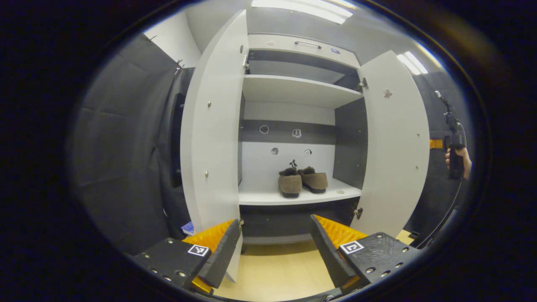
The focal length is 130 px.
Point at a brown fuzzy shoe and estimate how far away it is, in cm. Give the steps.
Location: (290, 180)
Opposite edges: (278, 185), (301, 181)
Size in the image = √((301 − 278)² + (185 − 181)²) = 23 px
Actual size ≈ 8.1 cm
Distance from the camera = focal length × actual size ÷ size in the image = 130 × 8.1 ÷ 23 = 45.8 cm
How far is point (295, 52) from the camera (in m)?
0.382
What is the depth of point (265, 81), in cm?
40.9
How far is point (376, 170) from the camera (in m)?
0.357
